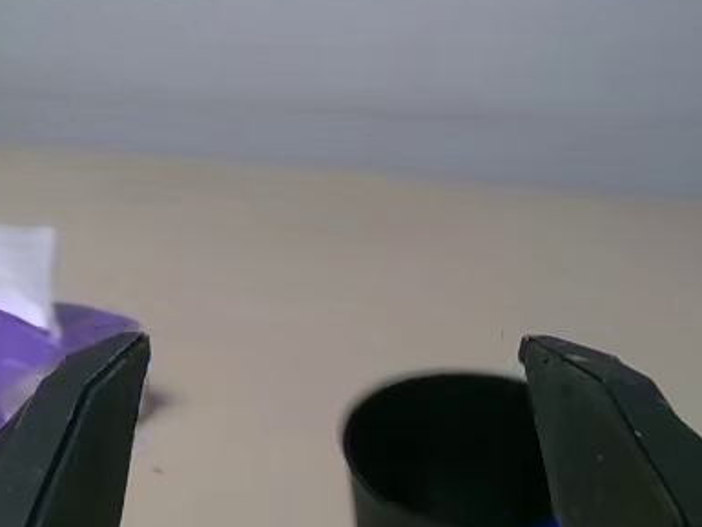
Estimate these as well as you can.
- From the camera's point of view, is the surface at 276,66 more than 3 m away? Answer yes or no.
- no
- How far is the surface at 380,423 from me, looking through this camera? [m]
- 0.23 m
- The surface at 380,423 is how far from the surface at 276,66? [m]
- 1.32 m
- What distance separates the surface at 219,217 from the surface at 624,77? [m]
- 0.87 m
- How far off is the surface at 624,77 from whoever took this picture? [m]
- 1.37 m
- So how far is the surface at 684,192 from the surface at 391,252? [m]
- 0.88 m
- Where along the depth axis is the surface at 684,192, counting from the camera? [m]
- 1.41 m
